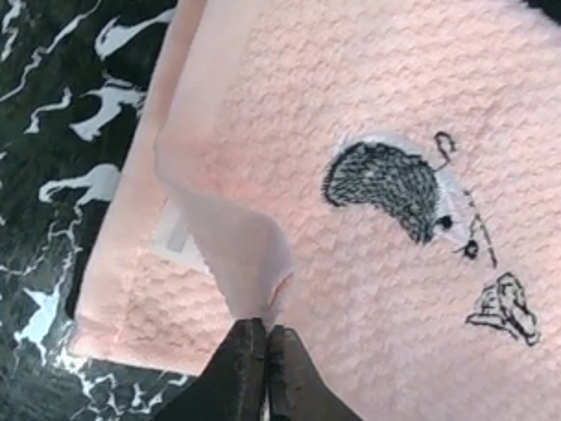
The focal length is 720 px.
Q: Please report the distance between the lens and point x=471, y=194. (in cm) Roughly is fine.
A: 20
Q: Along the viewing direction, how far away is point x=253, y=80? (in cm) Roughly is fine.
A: 18
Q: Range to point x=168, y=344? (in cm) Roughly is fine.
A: 19
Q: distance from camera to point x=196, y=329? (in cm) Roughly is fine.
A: 19
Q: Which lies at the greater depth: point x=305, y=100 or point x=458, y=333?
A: point x=458, y=333
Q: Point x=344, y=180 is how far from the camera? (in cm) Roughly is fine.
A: 19
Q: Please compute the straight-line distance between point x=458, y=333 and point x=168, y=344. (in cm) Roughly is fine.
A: 9
